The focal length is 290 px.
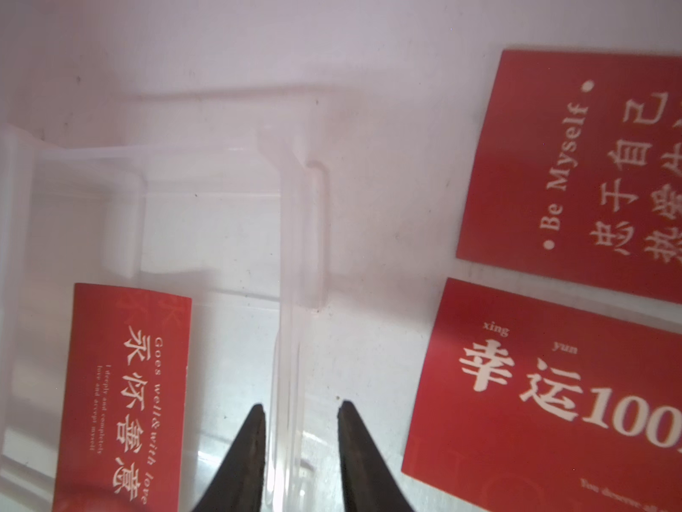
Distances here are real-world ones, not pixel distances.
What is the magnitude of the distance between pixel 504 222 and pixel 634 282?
5.5 cm

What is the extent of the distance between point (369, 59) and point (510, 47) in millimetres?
68

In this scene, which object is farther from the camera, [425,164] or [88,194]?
[88,194]

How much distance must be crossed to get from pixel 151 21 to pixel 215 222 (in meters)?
0.144

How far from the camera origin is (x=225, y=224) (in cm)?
16.9

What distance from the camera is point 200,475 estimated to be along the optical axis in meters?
0.167

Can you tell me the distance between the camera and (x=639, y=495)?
0.139m

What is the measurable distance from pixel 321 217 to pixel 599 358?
140 millimetres

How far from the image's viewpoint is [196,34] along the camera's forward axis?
7.02 inches

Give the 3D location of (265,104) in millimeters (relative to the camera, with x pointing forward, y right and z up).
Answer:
(169, -47, 85)

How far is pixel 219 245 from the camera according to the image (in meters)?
0.170

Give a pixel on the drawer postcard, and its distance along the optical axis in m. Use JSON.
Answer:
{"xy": [130, 398], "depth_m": 0.163}

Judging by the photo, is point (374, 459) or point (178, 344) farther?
point (178, 344)

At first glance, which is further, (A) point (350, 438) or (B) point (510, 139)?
(B) point (510, 139)

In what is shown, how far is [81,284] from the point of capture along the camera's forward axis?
16.9 cm

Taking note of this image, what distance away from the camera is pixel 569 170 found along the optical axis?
148 mm

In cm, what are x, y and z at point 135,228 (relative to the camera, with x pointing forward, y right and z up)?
(17.9, -14.1, 1.7)

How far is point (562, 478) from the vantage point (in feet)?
0.468
